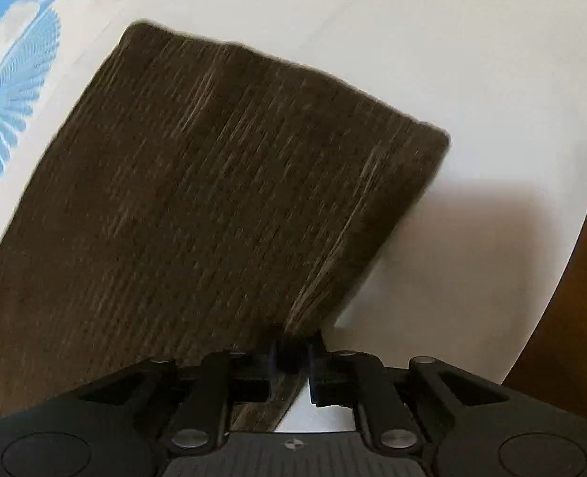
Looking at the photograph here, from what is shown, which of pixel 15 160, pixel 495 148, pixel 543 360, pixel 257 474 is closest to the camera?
pixel 257 474

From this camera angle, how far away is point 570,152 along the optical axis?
0.168 m

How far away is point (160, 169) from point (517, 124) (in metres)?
0.212

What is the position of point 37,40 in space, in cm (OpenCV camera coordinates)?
(-28.8, -22.7, 27.2)

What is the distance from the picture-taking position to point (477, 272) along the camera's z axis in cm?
16.5

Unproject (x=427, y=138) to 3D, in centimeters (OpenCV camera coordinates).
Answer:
(7.4, -5.6, 18.0)

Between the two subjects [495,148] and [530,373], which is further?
[495,148]

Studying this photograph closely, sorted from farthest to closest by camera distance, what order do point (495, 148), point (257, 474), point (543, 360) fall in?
point (495, 148)
point (543, 360)
point (257, 474)

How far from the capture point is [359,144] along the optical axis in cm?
18.0

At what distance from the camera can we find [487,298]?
16.1cm

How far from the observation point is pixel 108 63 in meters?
0.192

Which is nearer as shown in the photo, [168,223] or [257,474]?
[257,474]

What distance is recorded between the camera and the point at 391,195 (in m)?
0.175

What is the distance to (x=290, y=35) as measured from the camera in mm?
211

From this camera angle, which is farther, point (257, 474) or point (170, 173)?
point (170, 173)

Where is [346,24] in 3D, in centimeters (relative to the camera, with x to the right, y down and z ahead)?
(3.5, -14.5, 20.7)

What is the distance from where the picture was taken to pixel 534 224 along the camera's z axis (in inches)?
6.46

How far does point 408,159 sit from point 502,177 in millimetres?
57

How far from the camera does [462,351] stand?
158 mm

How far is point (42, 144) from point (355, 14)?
0.262 metres

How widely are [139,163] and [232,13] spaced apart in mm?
138

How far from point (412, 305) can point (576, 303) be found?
0.102 m
